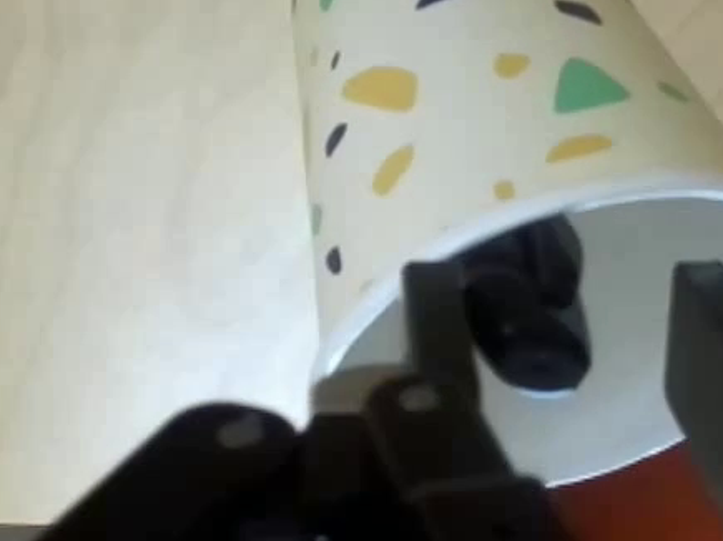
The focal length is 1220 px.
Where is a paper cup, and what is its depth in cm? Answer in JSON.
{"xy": [504, 108], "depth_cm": 18.2}
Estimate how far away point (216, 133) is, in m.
0.297
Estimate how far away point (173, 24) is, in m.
0.268
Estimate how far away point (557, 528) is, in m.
0.098
